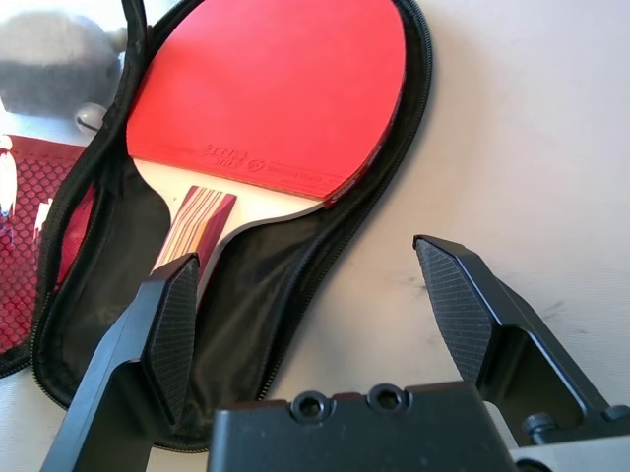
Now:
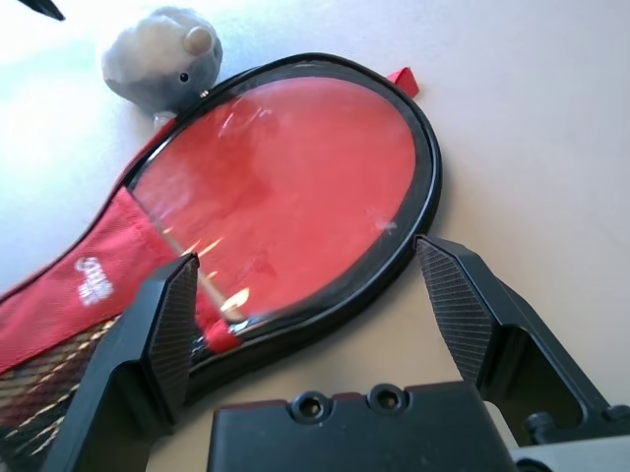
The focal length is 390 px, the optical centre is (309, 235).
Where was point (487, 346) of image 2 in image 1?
on the gripper
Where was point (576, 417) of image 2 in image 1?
on the gripper
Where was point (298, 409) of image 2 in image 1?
on the gripper
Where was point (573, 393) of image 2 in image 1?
on the gripper
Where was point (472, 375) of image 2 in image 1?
on the gripper
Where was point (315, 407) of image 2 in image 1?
on the gripper
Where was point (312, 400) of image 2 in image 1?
on the gripper
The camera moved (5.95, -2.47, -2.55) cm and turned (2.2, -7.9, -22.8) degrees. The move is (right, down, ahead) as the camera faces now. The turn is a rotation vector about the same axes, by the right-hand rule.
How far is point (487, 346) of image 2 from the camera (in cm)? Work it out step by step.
Match in image 1: it moves with the camera, so can't triangulate
Depth ≈ 8.6 cm
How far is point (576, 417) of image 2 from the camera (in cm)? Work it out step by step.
Match in image 1: it moves with the camera, so can't triangulate
Depth ≈ 6.6 cm
